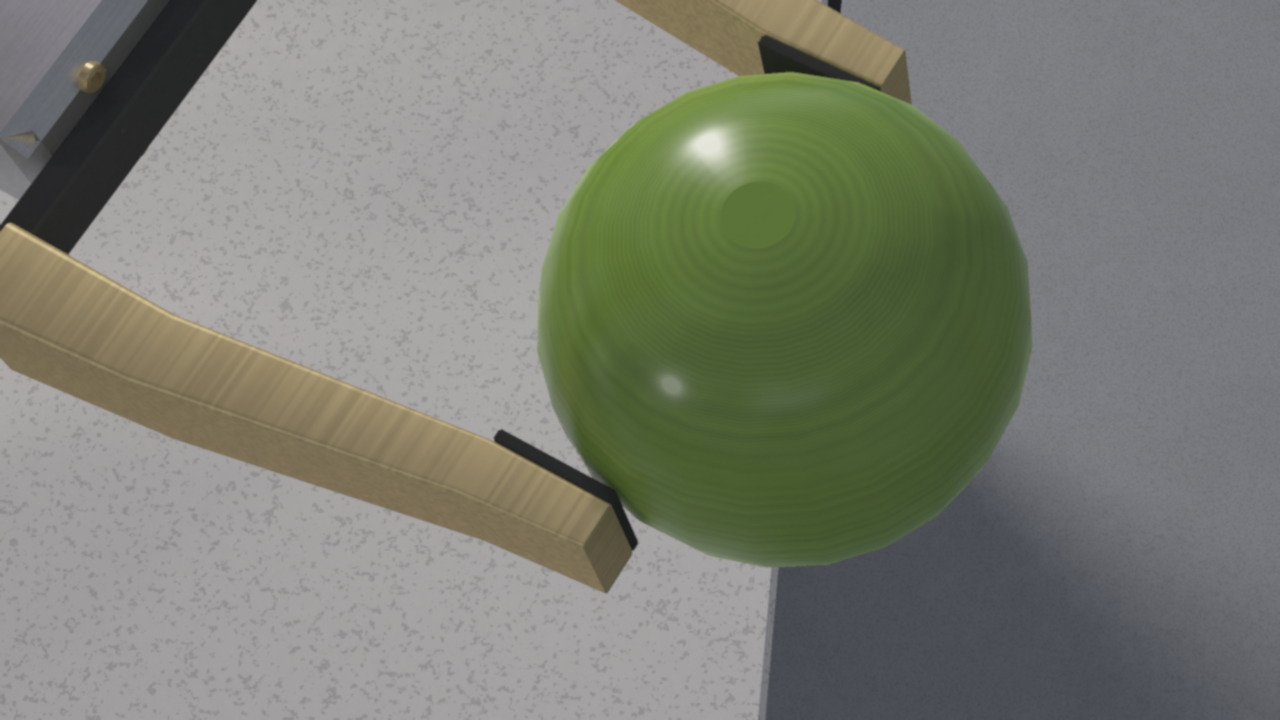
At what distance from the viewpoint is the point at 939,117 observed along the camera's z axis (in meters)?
1.626

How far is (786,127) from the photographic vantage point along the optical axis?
349 mm

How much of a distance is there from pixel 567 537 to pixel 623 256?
0.040 m

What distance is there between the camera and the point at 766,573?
718mm

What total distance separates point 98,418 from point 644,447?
42.5 cm

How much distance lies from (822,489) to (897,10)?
1358mm

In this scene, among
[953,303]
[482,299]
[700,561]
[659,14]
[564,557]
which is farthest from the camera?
[482,299]

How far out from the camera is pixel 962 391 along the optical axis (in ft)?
1.135

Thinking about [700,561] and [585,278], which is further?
[700,561]

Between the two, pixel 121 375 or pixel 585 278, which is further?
pixel 121 375

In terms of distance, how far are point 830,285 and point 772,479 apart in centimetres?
2.7

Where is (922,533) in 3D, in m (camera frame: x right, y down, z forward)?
(0.159, 0.098, 1.461)

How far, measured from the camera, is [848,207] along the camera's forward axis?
0.342m

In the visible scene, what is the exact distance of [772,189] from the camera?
1.126ft

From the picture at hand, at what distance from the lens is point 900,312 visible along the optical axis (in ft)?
1.113

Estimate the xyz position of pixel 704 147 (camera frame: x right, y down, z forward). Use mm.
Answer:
(9, -29, 349)

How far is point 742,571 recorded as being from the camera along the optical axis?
71.8 cm

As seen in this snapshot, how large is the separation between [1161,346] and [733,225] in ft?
4.023

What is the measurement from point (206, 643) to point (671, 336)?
39.2cm

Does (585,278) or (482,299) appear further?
(482,299)

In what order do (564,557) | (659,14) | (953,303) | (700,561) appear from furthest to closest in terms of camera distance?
(700,561) > (659,14) > (564,557) > (953,303)

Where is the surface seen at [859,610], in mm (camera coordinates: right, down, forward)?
(121, 139, 1434)

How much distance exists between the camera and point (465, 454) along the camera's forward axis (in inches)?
14.35
